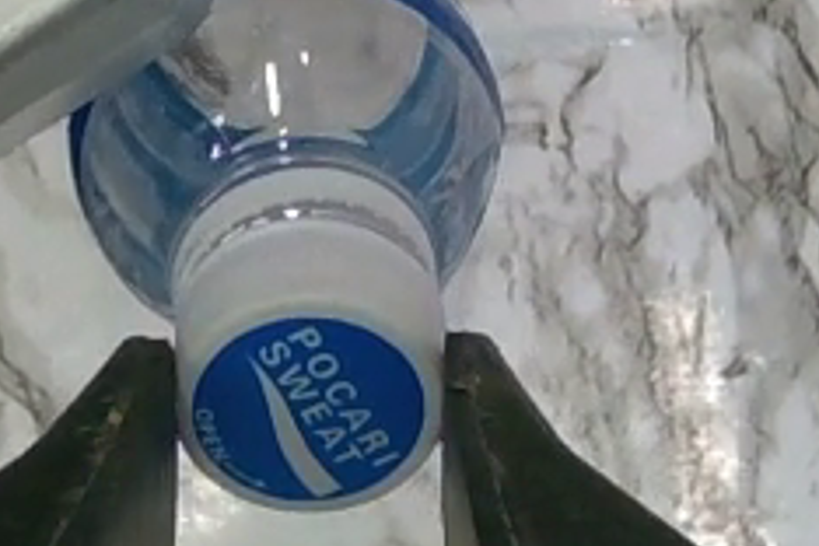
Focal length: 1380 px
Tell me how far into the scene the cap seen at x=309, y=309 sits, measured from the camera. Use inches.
5.2
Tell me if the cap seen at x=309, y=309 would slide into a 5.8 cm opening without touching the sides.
Yes
